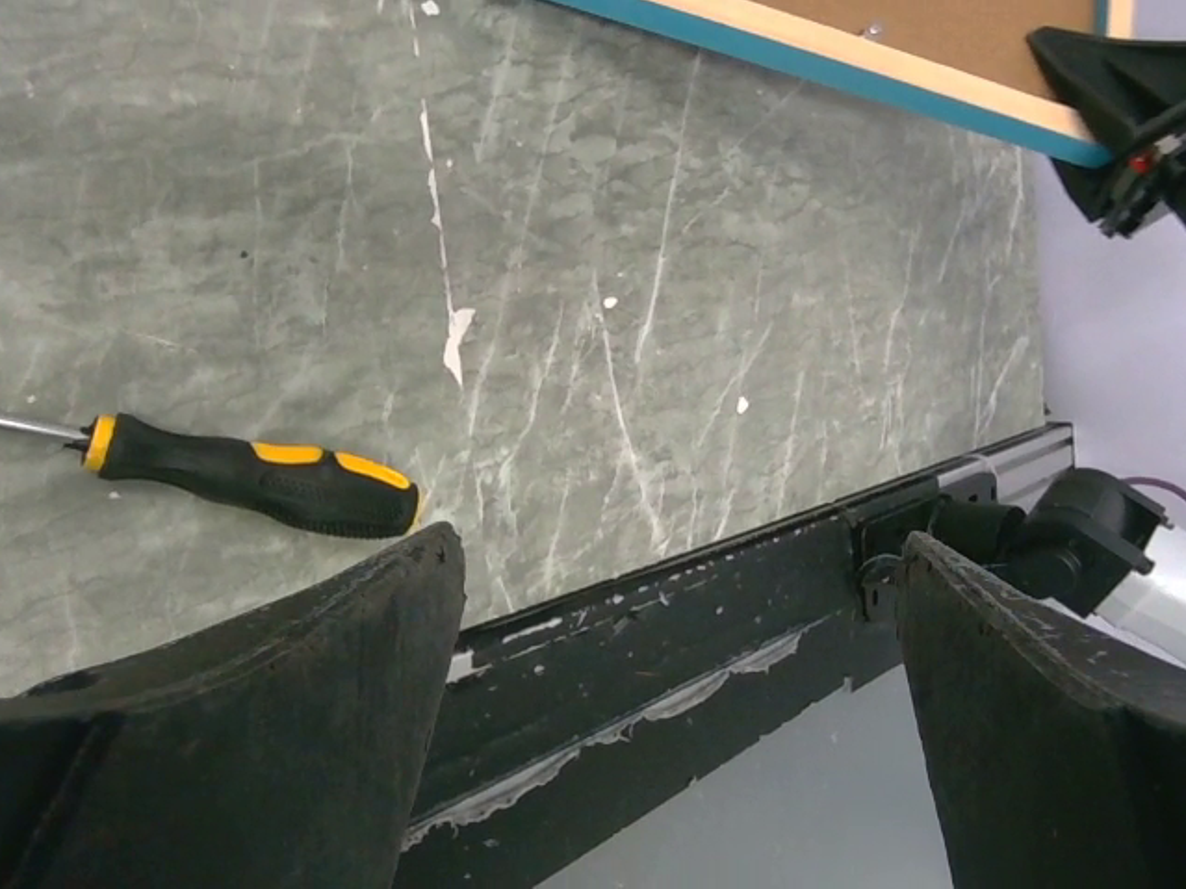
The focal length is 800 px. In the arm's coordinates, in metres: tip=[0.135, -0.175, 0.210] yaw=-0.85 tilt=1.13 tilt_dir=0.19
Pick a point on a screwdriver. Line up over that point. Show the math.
Screwdriver: pixel (335, 494)
Where the gripper would land: (315, 499)
Offset right in the picture ≈ 0.006 m
Offset up in the picture ≈ 0.001 m
Picture right, in the arm's axes = (cos(yaw), sin(yaw)) = (cos(-0.85), sin(-0.85)) = (0.660, -0.751)
Picture up, in the arm's axes = (-sin(yaw), cos(yaw)) = (0.751, 0.660)
Move = offset right * picture right + offset up * picture up = 0.006 * (0.660, -0.751) + 0.001 * (0.751, 0.660) = (0.005, -0.004) m
Target = tip + move = (0.135, -0.175) + (0.005, -0.004) = (0.140, -0.179) m
Length of the move = sqrt(0.005^2 + (-0.004)^2) = 0.006 m
Lined up before the move (within 0.02 m)? 0.006 < 0.02, so yes
